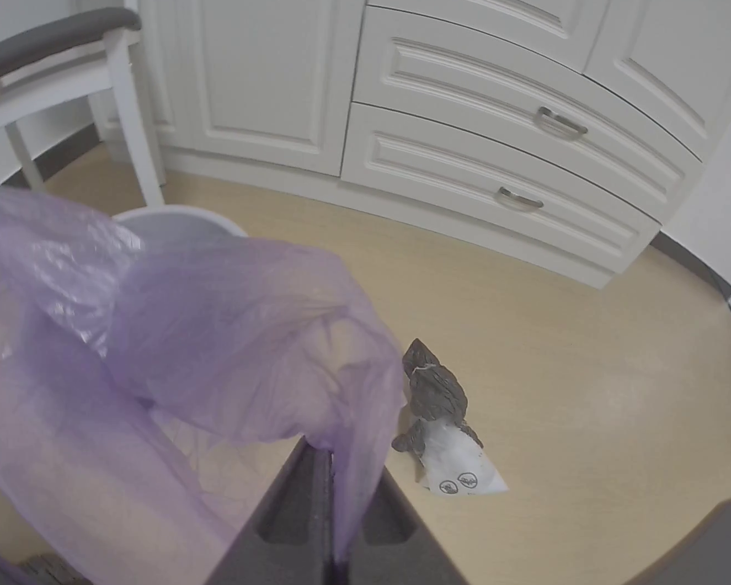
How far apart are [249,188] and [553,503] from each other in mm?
926

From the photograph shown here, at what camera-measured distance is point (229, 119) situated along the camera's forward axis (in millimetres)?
548

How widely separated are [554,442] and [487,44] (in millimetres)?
680

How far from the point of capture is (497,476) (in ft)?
0.980

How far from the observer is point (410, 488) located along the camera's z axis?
345mm

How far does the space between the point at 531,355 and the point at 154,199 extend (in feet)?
2.356

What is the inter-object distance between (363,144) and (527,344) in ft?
1.742

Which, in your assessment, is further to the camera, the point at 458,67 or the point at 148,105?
the point at 148,105

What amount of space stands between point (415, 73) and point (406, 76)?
1.6 cm

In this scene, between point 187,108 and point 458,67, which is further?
point 187,108

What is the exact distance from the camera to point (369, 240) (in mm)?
644

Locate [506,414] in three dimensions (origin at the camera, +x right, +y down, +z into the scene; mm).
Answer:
(240, 203, 442)

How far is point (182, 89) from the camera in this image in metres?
0.489

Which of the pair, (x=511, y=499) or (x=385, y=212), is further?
(x=385, y=212)

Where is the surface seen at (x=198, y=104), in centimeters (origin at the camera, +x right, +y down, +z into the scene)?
(-37.9, -44.2, 51.8)

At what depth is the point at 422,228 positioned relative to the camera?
71.2cm

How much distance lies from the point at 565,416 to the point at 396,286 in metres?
0.409

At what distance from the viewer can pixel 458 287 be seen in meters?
0.606

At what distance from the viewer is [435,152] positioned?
54.7 cm

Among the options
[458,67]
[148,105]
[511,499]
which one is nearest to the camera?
[511,499]

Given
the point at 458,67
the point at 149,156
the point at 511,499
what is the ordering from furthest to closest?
the point at 458,67, the point at 511,499, the point at 149,156

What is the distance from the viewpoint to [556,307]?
0.640 metres

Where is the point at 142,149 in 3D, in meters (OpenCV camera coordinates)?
(-0.291, -0.190, 0.282)
